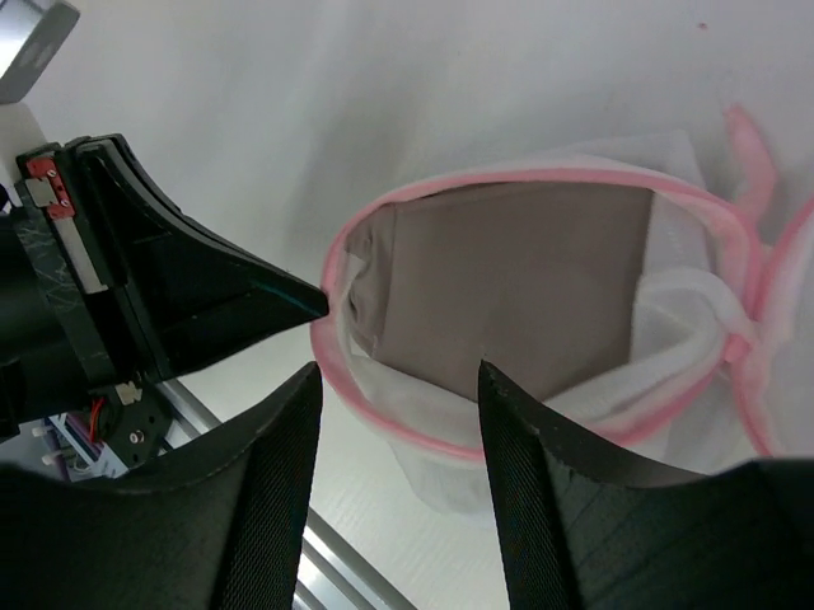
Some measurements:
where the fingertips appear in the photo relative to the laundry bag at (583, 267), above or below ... below
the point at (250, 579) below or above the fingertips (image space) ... below
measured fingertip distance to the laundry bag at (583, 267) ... 12.1 centimetres
